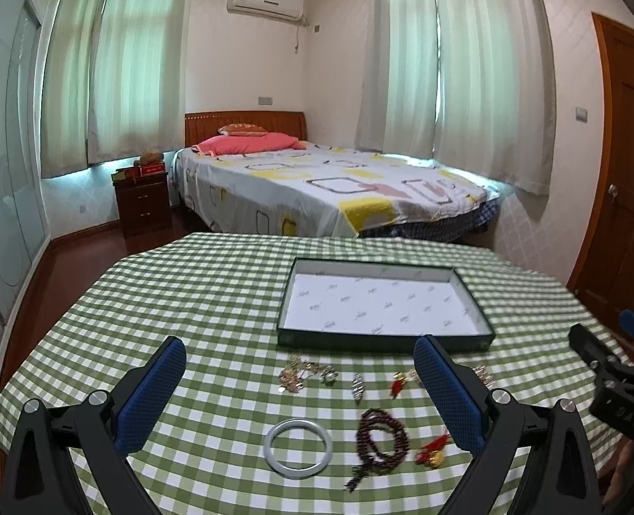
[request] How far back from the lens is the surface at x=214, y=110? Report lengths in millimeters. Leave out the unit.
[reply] 2279
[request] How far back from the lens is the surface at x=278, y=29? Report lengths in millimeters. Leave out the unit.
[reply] 2238
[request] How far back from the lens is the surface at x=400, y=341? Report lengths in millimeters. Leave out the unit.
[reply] 349
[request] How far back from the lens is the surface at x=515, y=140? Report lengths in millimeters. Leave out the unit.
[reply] 1290
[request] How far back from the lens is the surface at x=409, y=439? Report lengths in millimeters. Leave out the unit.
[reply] 239
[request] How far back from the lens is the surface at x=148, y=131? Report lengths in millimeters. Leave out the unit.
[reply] 1872
